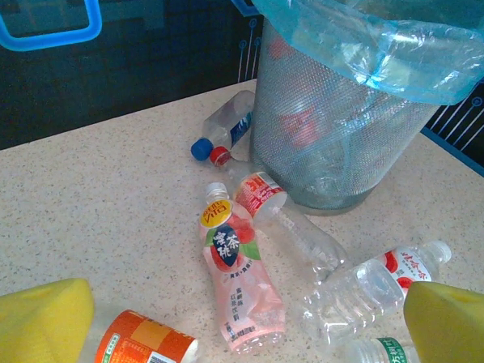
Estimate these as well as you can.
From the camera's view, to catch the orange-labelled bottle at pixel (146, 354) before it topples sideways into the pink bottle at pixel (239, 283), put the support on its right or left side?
right
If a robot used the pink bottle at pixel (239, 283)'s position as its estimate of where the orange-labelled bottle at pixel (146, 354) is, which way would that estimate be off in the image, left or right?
right
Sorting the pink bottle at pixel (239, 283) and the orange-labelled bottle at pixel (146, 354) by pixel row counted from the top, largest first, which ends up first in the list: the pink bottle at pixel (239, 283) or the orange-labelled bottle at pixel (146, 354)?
the orange-labelled bottle
